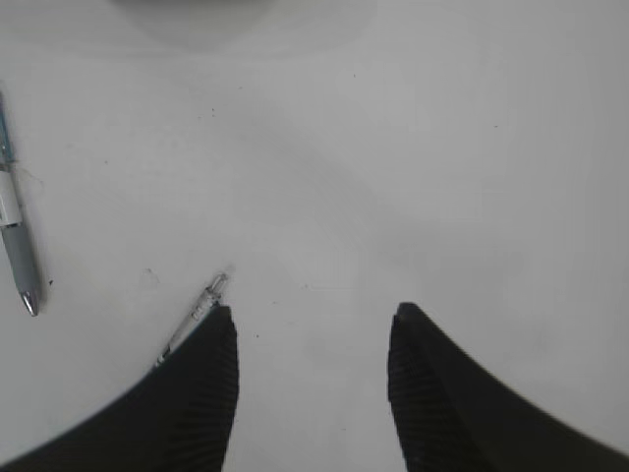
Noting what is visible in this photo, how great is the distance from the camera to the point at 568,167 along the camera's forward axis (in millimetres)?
331

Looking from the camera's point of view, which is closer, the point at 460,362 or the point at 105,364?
the point at 460,362

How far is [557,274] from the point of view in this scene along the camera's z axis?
34.0 cm

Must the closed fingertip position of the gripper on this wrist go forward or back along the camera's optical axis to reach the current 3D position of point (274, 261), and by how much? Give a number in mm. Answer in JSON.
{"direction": "forward", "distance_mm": 189}

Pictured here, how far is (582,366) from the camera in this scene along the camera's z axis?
35.1 cm

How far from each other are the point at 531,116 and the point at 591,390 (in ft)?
0.670

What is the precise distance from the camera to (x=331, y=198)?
12.24 inches

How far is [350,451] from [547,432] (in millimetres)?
297

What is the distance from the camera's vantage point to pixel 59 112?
0.283 metres

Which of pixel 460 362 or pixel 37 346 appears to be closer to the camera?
pixel 460 362

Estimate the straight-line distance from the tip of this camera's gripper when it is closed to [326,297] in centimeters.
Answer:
19.9

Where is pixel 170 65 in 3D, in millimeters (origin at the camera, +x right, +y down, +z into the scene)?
(-87, -90, 288)

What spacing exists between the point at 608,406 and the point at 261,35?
0.358 metres

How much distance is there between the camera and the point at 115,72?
0.285 metres

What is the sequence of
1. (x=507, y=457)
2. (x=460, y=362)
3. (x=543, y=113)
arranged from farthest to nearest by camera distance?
(x=543, y=113) → (x=460, y=362) → (x=507, y=457)

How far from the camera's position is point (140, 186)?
29.4 cm

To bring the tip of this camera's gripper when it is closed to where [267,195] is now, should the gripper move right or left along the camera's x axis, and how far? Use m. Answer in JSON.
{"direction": "left", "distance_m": 0.030}

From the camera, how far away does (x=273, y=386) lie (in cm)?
32.0

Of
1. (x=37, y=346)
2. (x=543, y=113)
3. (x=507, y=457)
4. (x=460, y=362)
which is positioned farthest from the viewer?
(x=543, y=113)

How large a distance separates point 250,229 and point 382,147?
100 millimetres

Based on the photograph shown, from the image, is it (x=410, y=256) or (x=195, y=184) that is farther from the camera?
(x=410, y=256)

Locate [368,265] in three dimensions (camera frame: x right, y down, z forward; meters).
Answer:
(0.034, 0.032, 0.320)

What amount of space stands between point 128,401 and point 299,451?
285mm

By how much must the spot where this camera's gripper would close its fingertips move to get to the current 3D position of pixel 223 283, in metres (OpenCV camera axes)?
(-0.058, 0.017, 0.186)

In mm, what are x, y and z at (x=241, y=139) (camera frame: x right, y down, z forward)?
(-47, -48, 299)

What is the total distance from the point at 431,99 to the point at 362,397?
20.5 cm

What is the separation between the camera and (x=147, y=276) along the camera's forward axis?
0.301 m
